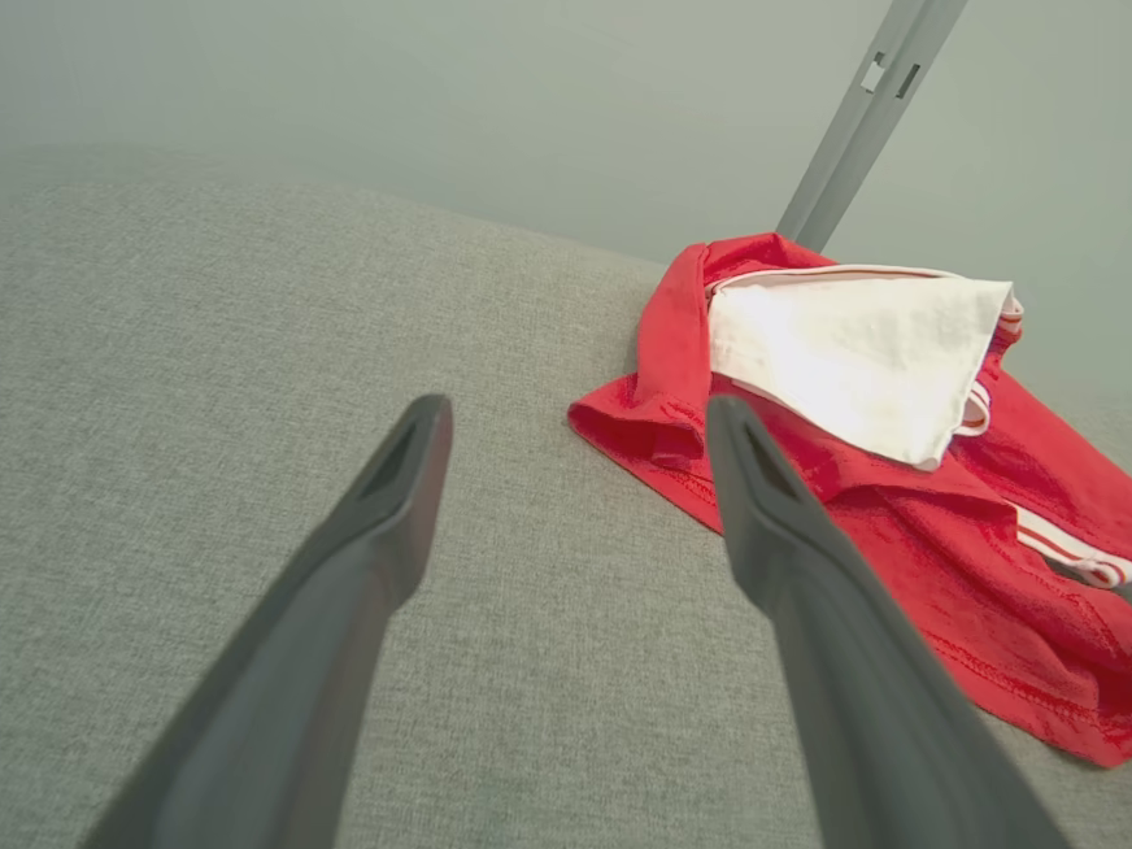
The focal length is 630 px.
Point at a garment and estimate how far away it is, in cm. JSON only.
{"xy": [856, 340], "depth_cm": 28.8}
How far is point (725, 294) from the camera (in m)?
0.316
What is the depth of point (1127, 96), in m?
0.605
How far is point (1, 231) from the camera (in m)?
0.278
